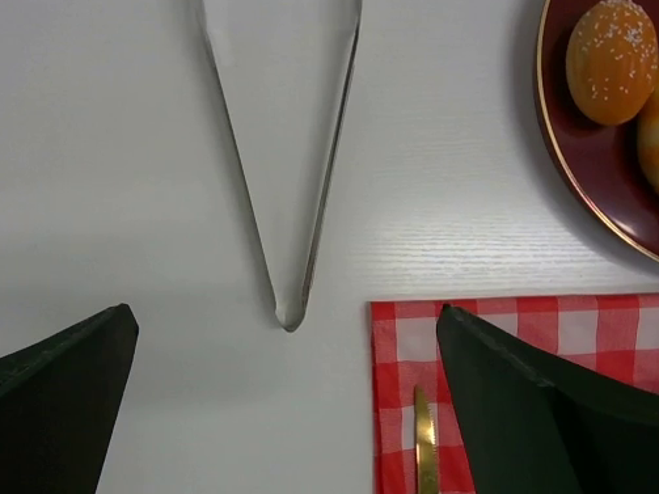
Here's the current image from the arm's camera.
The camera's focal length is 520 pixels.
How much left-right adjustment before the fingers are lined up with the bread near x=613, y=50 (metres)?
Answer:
0.206 meters right
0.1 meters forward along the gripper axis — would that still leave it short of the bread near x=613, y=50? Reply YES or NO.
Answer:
YES
